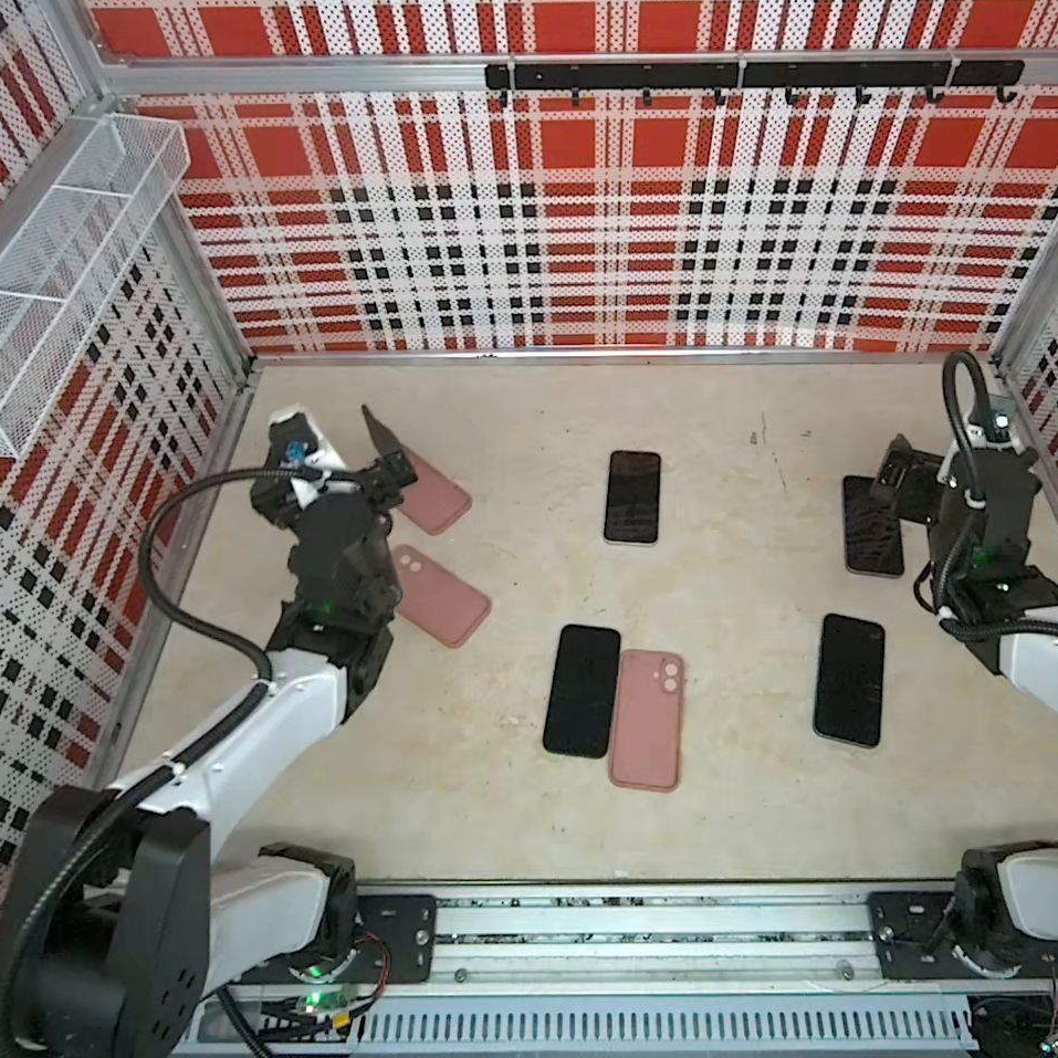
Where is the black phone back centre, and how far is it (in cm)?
(632, 481), 106.9 cm
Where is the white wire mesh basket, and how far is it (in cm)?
(1, 364), 71.1 cm
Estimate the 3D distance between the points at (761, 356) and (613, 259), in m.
0.31
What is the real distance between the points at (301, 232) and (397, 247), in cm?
12.9
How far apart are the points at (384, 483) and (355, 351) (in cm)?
60.9
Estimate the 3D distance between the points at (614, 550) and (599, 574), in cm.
4.4
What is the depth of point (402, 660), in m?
0.94
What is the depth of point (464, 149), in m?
1.01
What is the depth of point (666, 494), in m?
1.07
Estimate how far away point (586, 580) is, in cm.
98.9
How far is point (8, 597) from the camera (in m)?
0.79
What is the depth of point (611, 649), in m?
0.93
